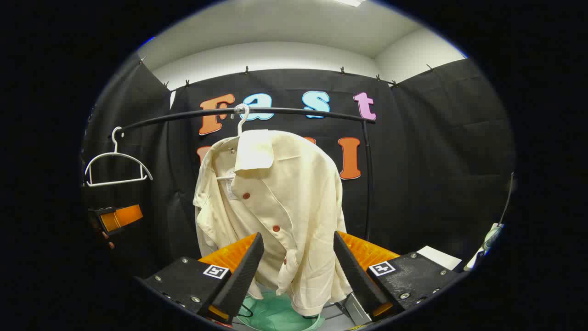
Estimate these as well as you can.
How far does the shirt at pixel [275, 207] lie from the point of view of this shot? Along the camera's viewing axis, the shirt at pixel [275, 207] is 285 mm out.
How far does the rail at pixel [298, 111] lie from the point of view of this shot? Along the camera's viewing axis, the rail at pixel [298, 111] is 379 mm out.
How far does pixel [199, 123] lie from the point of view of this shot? Along the camera's viewing axis, pixel [199, 123] is 867 mm out.
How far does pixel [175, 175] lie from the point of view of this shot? Along the camera's viewing axis, pixel [175, 175] is 794 mm out.
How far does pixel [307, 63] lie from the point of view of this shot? Along the camera's viewing axis, pixel [307, 63] is 1039 mm out.
